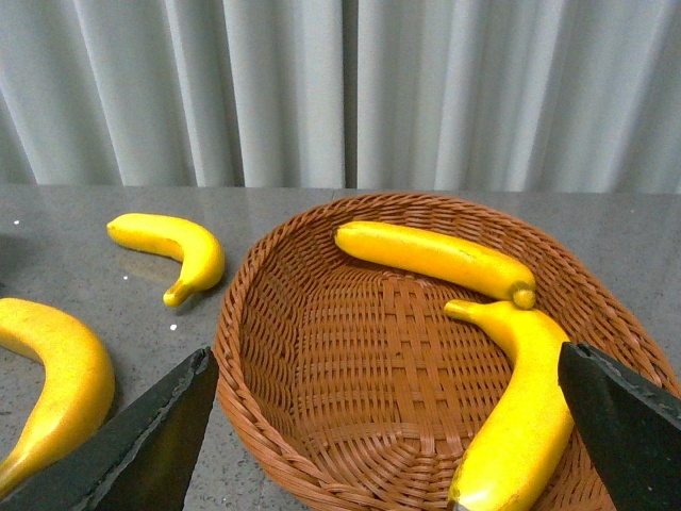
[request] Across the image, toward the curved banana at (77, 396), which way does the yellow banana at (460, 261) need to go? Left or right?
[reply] Left
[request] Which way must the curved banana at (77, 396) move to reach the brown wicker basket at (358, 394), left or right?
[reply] Right
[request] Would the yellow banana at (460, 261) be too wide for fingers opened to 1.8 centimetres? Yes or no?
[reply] Yes
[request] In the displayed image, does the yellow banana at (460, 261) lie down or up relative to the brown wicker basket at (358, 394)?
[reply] Up
